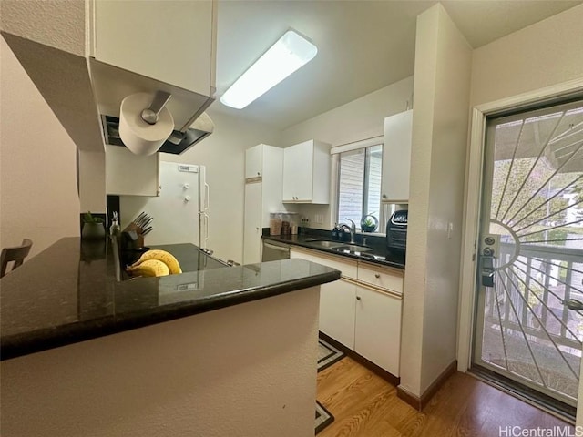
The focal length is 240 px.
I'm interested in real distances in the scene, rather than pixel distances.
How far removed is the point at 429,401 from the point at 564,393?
88cm

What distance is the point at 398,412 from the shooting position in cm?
152

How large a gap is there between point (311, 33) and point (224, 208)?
2364mm

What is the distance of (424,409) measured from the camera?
5.06 ft

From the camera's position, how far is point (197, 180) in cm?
275

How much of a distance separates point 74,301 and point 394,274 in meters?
1.73

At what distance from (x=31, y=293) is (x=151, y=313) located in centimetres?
27

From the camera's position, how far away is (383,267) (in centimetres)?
176

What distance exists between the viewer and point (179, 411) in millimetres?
570

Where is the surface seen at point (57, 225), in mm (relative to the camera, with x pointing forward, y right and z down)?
(2172, -2150, 63)

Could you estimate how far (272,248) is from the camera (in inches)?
118

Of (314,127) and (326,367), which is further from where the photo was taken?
(314,127)

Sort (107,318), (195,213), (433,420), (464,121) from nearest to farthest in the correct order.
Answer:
1. (107,318)
2. (433,420)
3. (464,121)
4. (195,213)

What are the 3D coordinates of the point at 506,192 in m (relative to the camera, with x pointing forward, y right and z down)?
(1.83, 1.67, -0.20)

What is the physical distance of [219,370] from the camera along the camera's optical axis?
621 millimetres

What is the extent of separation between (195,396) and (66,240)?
1446 millimetres

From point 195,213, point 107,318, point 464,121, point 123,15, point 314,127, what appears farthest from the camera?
point 314,127

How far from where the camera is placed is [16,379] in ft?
1.32

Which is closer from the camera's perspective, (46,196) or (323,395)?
(323,395)

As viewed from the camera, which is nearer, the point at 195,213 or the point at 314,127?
the point at 195,213

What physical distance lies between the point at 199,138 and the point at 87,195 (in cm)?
94

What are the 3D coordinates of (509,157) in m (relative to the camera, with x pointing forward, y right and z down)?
(1.82, 1.68, -0.47)

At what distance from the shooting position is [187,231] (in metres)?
2.68
